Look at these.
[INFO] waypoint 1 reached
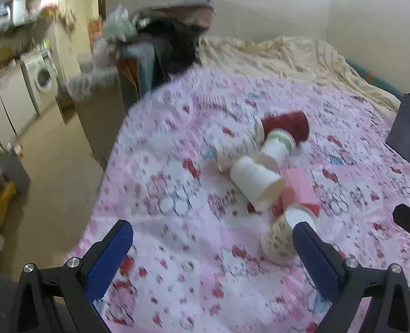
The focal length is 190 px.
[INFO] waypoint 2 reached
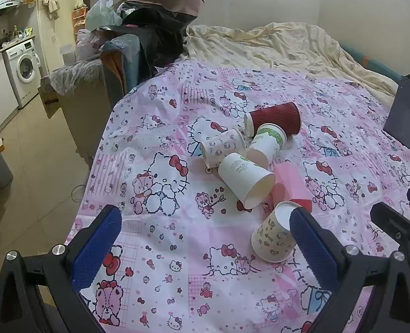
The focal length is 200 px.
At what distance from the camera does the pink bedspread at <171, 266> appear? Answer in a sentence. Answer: I'd estimate 9.7 inches.
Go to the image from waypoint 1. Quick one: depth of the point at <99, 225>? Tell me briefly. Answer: 11.3 inches or so.
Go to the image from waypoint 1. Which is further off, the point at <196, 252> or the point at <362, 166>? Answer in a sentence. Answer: The point at <362, 166> sits farther back.
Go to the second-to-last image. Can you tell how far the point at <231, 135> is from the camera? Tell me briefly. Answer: Maybe 18.2 inches.
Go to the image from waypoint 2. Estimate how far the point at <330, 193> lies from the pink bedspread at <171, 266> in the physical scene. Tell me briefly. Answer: Estimated: 13.2 inches.
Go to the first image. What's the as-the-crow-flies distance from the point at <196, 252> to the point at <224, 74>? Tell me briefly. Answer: Best guess: 33.0 inches.
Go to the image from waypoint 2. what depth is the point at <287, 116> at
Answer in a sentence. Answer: I'd estimate 16.9 inches.
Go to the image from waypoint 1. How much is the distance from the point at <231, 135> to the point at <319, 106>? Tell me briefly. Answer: Best guess: 18.3 inches.
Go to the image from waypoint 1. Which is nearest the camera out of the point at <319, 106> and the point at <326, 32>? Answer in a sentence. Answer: The point at <319, 106> sits closer.
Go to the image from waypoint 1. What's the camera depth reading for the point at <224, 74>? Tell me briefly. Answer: Looks like 33.6 inches.
